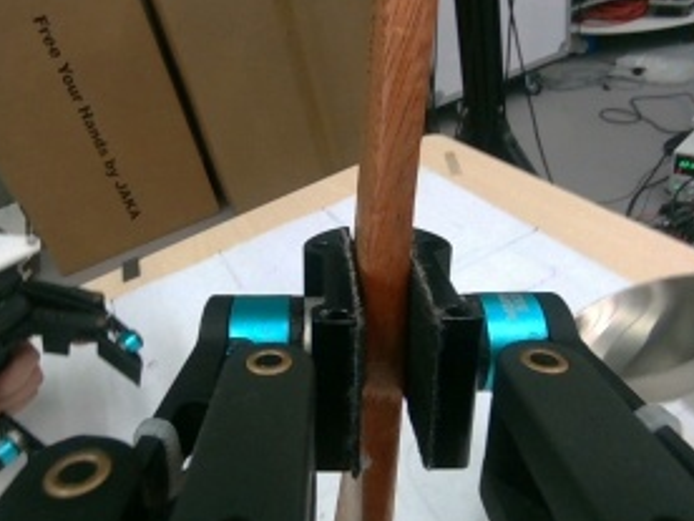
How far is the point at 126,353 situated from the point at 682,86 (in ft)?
8.106

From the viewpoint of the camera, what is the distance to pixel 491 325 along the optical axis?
8.3 cm

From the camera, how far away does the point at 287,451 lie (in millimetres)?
54

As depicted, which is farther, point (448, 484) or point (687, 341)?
point (448, 484)

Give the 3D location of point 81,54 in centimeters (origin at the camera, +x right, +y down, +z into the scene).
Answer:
(-83.5, -64.9, 165.9)

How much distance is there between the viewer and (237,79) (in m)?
1.815

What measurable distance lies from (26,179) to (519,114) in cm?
190.0

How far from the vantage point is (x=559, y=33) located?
2.484 meters

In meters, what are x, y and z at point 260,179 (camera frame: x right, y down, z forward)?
(-0.325, -0.300, 2.018)

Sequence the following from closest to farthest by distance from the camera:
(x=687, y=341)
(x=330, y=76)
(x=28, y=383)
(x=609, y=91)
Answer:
(x=687, y=341) < (x=28, y=383) < (x=330, y=76) < (x=609, y=91)

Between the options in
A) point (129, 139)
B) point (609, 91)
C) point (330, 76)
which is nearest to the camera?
point (129, 139)

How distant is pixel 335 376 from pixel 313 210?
58.4 centimetres

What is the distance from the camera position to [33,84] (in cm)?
163.0

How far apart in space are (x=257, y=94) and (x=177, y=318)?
150.1 centimetres

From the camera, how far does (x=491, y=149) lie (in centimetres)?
154.9

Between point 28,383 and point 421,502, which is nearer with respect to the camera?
point 421,502

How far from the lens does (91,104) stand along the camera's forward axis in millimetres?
1735

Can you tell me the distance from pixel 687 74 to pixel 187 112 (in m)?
2.005

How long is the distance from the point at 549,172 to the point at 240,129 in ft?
3.555

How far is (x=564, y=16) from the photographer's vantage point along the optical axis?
2443mm

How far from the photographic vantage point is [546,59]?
2.488 m

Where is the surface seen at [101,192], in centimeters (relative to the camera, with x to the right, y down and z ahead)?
(-86.3, -23.9, 187.1)

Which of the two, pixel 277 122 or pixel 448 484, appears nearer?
pixel 448 484
